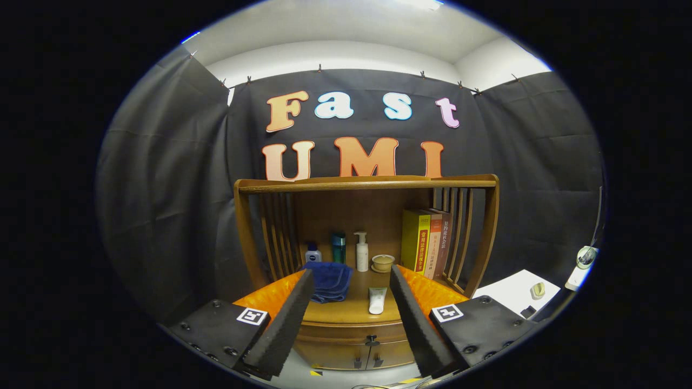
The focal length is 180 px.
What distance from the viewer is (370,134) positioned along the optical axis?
1.063 m

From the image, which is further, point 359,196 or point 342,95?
point 342,95

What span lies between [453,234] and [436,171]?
0.720 m

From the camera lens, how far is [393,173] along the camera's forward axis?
42.55 inches

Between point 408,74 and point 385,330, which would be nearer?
point 385,330

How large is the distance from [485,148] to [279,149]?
5.189 feet

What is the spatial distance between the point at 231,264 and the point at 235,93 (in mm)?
1544

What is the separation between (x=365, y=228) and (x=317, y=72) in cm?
137.3

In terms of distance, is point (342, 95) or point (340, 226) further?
point (342, 95)

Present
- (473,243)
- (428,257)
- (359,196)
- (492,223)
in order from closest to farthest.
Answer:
(492,223)
(428,257)
(359,196)
(473,243)

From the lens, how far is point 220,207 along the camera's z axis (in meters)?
0.890

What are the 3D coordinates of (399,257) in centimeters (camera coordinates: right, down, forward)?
(21.3, 28.4, 72.2)

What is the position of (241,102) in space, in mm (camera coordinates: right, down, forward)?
(-873, -909, 990)

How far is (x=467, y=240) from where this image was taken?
0.435 meters

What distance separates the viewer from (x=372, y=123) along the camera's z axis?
3.476ft

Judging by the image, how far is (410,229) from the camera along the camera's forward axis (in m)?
0.611

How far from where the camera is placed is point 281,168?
3.489ft

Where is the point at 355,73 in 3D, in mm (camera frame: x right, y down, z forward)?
(37, -1150, 1035)

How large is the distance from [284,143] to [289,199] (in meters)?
0.593

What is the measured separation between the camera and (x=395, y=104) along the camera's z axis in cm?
105.5

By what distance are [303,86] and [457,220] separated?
1.382 meters

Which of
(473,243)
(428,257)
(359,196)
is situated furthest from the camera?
(473,243)

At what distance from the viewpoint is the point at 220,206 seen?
890 millimetres
